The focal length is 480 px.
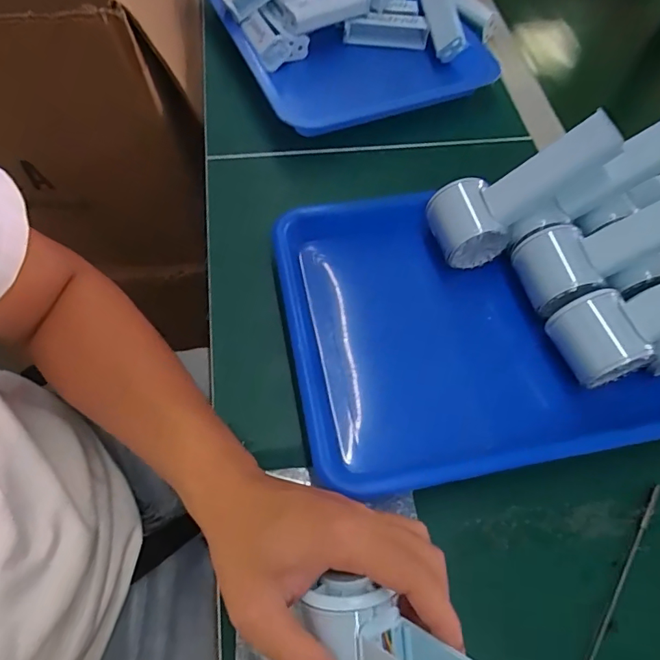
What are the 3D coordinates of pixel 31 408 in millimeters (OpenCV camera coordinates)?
(-242, 63, 390)

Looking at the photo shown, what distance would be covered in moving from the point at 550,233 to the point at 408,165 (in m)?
0.198

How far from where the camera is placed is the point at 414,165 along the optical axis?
0.526 meters

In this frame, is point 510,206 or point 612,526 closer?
point 612,526

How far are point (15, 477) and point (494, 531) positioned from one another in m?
0.316

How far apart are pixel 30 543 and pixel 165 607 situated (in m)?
0.176

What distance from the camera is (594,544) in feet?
1.072

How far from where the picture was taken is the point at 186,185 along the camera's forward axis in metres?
0.562

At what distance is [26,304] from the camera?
0.341 metres

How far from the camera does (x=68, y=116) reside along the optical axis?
49.5 cm

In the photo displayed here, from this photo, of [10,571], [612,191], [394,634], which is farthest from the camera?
[612,191]

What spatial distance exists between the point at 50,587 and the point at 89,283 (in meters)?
0.200

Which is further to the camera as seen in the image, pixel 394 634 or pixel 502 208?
pixel 502 208

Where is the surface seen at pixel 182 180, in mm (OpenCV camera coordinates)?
(-171, -173, 558)

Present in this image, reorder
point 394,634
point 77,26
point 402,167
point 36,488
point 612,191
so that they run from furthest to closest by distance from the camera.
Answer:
point 402,167 → point 77,26 → point 612,191 → point 36,488 → point 394,634

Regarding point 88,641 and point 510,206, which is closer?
point 88,641

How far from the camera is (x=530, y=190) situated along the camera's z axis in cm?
39.1

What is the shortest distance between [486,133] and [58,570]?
550mm

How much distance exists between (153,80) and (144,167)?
96 millimetres

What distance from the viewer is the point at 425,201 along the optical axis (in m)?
0.422

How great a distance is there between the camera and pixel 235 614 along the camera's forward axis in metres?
0.236

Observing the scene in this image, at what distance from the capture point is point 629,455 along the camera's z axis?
36.7 cm

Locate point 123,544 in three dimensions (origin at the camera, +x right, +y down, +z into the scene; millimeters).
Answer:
(-162, 168, 376)
